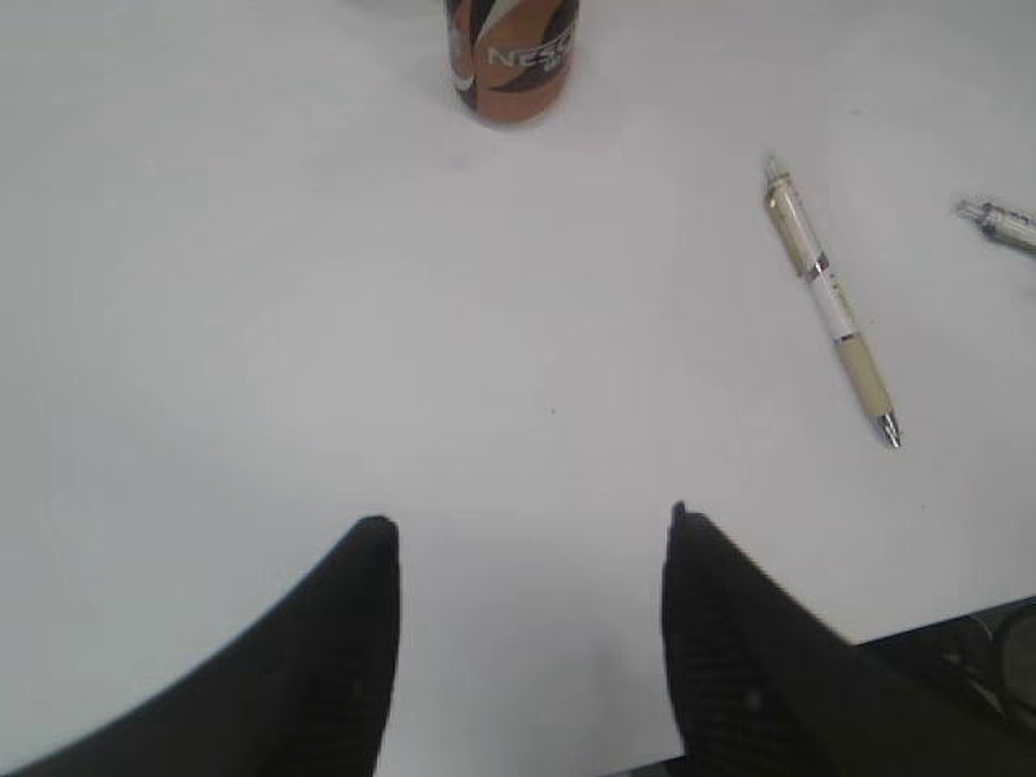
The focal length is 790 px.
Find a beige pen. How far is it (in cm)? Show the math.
Position in the image: (785, 209)
Edge pixels: (765, 164), (896, 447)
Apparent size = √((896 − 765)² + (447 − 164)²) = 312 px
True size ≈ 14.8 cm
Distance from the camera = focal length × true size ÷ apparent size = 790 × 14.8 ÷ 312 = 37.5 cm
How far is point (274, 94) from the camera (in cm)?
39.5
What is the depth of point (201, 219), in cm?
38.3
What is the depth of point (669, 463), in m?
0.368
